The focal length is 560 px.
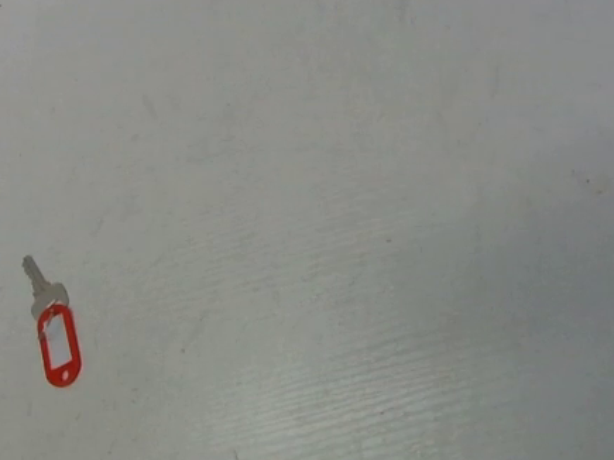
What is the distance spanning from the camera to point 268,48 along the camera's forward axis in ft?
0.94

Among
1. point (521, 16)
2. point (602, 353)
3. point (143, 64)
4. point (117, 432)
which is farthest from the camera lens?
point (143, 64)

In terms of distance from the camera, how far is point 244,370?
25.6cm

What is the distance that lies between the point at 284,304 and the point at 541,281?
0.11 m

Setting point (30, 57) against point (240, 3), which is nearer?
point (240, 3)

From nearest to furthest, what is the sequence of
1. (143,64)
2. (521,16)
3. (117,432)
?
1. (521,16)
2. (117,432)
3. (143,64)

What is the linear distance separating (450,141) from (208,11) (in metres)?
0.16

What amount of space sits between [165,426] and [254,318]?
0.225 feet

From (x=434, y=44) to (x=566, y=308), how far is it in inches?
4.97

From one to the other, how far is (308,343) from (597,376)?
0.11 meters

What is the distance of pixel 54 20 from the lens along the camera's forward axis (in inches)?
14.06

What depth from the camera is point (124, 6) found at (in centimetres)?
33.3

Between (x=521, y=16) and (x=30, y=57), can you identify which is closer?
(x=521, y=16)

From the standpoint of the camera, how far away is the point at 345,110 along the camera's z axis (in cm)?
26.2

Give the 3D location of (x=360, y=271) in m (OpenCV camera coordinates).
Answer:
(0.023, 0.018, 0.244)

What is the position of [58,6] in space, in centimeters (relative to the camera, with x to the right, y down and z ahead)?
(-16.8, -15.1, 35.8)

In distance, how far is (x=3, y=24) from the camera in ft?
1.24

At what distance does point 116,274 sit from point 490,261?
0.619 ft

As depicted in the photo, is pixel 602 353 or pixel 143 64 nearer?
pixel 602 353

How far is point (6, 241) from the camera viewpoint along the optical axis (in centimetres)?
33.2

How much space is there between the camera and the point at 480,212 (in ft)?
0.75

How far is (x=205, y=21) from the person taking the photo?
12.05 inches

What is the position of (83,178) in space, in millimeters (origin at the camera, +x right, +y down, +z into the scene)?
(-131, -30, 318)
